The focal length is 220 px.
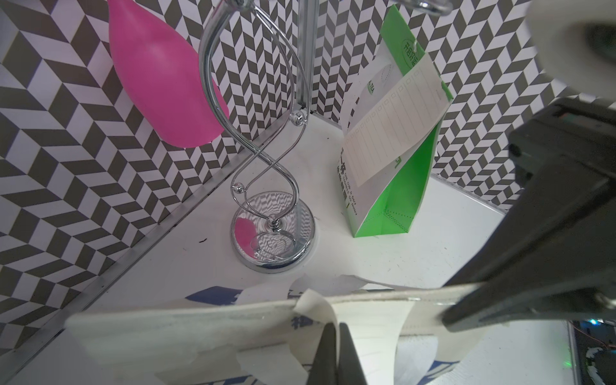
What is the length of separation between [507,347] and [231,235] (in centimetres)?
49.9

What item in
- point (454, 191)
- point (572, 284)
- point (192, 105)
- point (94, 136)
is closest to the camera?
point (572, 284)

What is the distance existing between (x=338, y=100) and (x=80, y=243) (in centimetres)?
56.1

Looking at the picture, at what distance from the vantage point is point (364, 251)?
0.404 metres

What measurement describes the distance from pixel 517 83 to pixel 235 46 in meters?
0.506

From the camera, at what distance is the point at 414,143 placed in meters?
0.236

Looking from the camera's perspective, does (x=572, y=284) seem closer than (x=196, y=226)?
Yes

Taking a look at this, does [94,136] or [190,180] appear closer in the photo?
[94,136]

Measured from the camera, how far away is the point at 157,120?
21.1 cm

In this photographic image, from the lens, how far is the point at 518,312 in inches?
4.13

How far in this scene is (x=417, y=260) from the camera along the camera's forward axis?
0.413m

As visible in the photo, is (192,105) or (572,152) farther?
(192,105)

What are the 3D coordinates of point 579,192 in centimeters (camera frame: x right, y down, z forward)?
(9.4, -0.5, 8.0)

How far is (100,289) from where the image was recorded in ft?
1.008

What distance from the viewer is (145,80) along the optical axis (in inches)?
7.29

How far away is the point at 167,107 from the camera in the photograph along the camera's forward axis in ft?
0.666

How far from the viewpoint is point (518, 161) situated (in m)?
0.123

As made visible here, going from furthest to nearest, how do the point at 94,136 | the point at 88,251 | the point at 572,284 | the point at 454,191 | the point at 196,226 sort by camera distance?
the point at 454,191 → the point at 196,226 → the point at 88,251 → the point at 94,136 → the point at 572,284

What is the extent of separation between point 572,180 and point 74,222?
43.8 centimetres

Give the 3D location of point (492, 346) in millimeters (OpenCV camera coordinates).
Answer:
(273, 215, 355)

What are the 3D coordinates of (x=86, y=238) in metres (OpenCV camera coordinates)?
(-0.313, 0.039, 0.279)

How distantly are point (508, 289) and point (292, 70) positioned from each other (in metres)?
0.563

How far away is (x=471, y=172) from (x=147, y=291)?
0.713 meters
